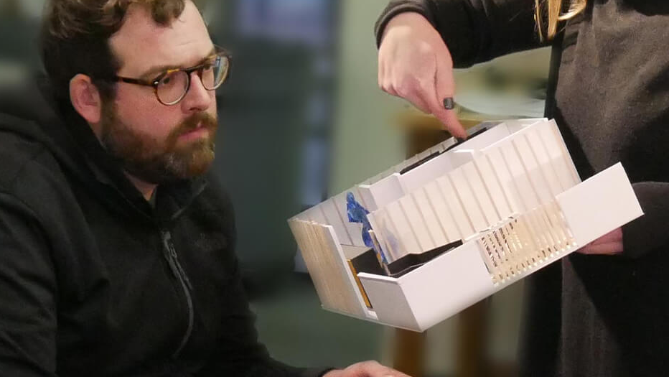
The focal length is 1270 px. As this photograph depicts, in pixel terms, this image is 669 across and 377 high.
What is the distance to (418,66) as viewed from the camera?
5.09ft

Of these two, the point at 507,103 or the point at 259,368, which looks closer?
the point at 259,368

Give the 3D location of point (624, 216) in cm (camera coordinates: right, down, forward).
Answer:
(30, 3, 136)

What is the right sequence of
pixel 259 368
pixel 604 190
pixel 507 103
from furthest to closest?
pixel 507 103
pixel 259 368
pixel 604 190

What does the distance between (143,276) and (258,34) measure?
121 cm

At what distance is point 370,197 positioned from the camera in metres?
1.43

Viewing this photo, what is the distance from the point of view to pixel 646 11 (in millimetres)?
1456

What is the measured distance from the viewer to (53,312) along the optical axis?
1456 millimetres

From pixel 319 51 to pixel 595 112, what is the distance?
1.21 metres

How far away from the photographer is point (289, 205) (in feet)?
8.91

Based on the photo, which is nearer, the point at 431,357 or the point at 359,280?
the point at 359,280

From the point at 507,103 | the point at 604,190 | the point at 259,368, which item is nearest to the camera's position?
the point at 604,190

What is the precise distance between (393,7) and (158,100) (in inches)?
12.9

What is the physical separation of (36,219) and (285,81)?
129cm

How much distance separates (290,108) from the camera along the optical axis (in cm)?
268

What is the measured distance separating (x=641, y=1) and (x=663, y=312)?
36 centimetres

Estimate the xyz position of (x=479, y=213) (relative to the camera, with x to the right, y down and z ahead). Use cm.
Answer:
(16, 3, 141)

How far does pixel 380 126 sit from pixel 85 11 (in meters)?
1.16

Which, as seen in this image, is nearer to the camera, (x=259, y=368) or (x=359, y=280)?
(x=359, y=280)

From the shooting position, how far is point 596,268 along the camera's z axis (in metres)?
1.55

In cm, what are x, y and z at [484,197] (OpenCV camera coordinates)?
(16, 1, 140)

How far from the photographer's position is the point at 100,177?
1542 mm

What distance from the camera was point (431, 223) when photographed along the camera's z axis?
55.6 inches
